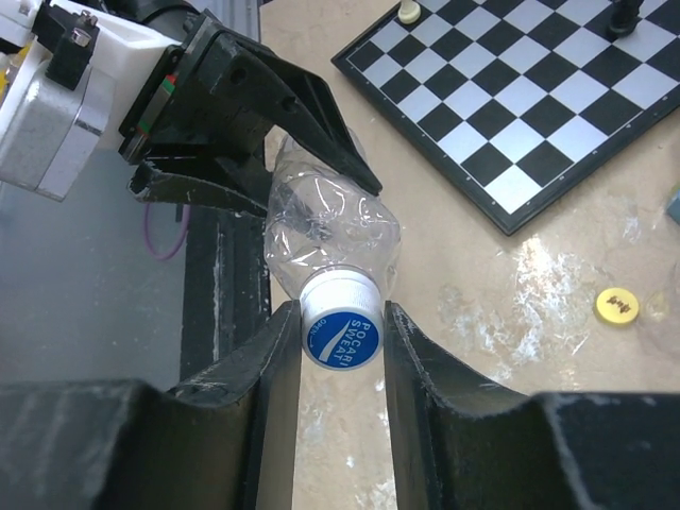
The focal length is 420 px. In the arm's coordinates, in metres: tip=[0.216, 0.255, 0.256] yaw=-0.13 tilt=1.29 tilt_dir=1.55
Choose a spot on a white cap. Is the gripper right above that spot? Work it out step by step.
White cap: pixel (341, 302)
Going straight down, the gripper lands at: (344, 311)
Gap right in the picture ≈ 0.003 m
Gap up in the picture ≈ 0.000 m
Picture right, in the arm's axes = (cos(yaw), sin(yaw)) = (cos(-0.13), sin(-0.13)) = (0.992, -0.130)
Picture up, in the arm's axes = (-sin(yaw), cos(yaw)) = (0.130, 0.992)
Move = gap right × picture right + gap up × picture up = 0.003 × (0.992, -0.130) + 0.000 × (0.130, 0.992) = (0.003, 0.000) m
Goal = tip + move = (0.216, 0.255) + (0.003, 0.000) = (0.219, 0.255) m
Distance to move = √(0.003² + 0.000²) = 0.003 m
Lined up (within 0.02 m)? 0.003 < 0.02, so yes
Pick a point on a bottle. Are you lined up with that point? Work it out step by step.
Bottle: pixel (332, 234)
Going straight down, the gripper lands at: (344, 311)
Gap right in the picture ≈ -0.012 m
Gap up in the picture ≈ 0.041 m
Picture right, in the arm's axes = (cos(yaw), sin(yaw)) = (cos(-0.13), sin(-0.13)) = (0.992, -0.130)
Picture up, in the arm's axes = (-sin(yaw), cos(yaw)) = (0.130, 0.992)
Move = gap right × picture right + gap up × picture up = -0.012 × (0.992, -0.130) + 0.041 × (0.130, 0.992) = (-0.007, 0.042) m
Goal = tip + move = (0.216, 0.255) + (-0.007, 0.042) = (0.209, 0.297) m
Distance to move = √((-0.007)² + 0.042²) = 0.043 m
Lined up (within 0.02 m)? 0.043 ≥ 0.02, so no
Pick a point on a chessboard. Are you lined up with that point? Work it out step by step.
Chessboard: pixel (513, 92)
Going straight down, the gripper lands at: (344, 311)
Gap right in the picture ≈ 0.094 m
Gap up in the picture ≈ 0.267 m
Picture right, in the arm's axes = (cos(yaw), sin(yaw)) = (cos(-0.13), sin(-0.13)) = (0.992, -0.130)
Picture up, in the arm's axes = (-sin(yaw), cos(yaw)) = (0.130, 0.992)
Move = gap right × picture right + gap up × picture up = 0.094 × (0.992, -0.130) + 0.267 × (0.130, 0.992) = (0.128, 0.253) m
Goal = tip + move = (0.216, 0.255) + (0.128, 0.253) = (0.344, 0.508) m
Distance to move = √(0.128² + 0.253²) = 0.284 m
Lined up (within 0.02 m)? 0.284 ≥ 0.02, so no
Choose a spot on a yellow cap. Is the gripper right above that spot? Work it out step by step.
Yellow cap: pixel (617, 307)
Going straight down, the gripper lands at: (344, 311)
Gap right in the picture ≈ 0.140 m
Gap up in the picture ≈ 0.051 m
Picture right, in the arm's axes = (cos(yaw), sin(yaw)) = (cos(-0.13), sin(-0.13)) = (0.992, -0.130)
Picture up, in the arm's axes = (-sin(yaw), cos(yaw)) = (0.130, 0.992)
Move = gap right × picture right + gap up × picture up = 0.140 × (0.992, -0.130) + 0.051 × (0.130, 0.992) = (0.146, 0.032) m
Goal = tip + move = (0.216, 0.255) + (0.146, 0.032) = (0.362, 0.287) m
Distance to move = √(0.146² + 0.032²) = 0.149 m
Lined up (within 0.02 m)? 0.149 ≥ 0.02, so no
